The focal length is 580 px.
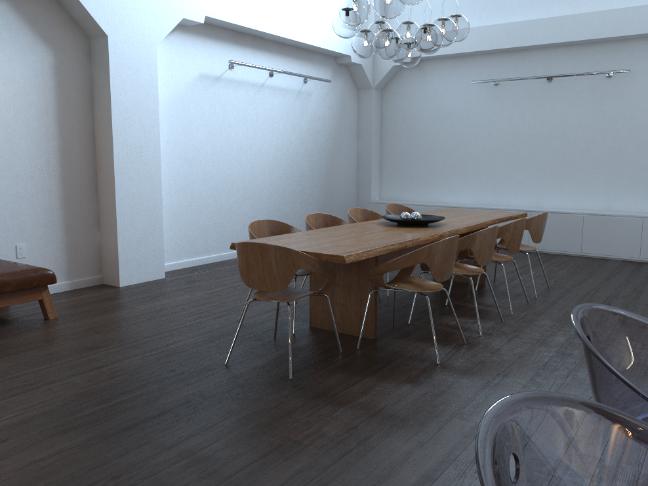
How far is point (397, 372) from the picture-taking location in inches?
146

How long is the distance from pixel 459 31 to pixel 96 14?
11.3 feet

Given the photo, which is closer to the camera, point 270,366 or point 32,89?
point 270,366

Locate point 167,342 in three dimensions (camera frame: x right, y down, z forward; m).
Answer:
(-1.16, 0.73, 4.30)

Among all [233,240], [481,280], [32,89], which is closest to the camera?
[32,89]

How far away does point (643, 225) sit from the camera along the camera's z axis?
7.73 meters

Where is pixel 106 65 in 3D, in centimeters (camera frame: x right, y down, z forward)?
(-218, -178, 584)

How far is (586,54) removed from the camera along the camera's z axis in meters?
8.30

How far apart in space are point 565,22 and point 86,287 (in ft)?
23.5

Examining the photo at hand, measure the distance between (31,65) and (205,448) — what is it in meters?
4.39

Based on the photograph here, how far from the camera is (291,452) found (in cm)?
269

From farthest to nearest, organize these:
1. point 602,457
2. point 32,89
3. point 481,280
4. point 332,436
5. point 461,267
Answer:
point 481,280 → point 32,89 → point 461,267 → point 332,436 → point 602,457

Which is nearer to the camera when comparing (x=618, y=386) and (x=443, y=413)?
(x=618, y=386)

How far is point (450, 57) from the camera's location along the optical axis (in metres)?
9.45

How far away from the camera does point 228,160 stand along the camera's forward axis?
771cm

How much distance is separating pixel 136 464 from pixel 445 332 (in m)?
2.68

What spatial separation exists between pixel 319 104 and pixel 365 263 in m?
5.48

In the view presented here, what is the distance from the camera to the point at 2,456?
2.64 m

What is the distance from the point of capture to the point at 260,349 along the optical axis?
4.13 meters

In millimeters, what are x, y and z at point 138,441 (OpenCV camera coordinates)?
(-891, 952, 2784)

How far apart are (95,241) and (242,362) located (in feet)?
10.1

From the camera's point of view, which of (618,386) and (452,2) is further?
(452,2)

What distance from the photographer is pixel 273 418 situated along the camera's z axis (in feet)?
9.99
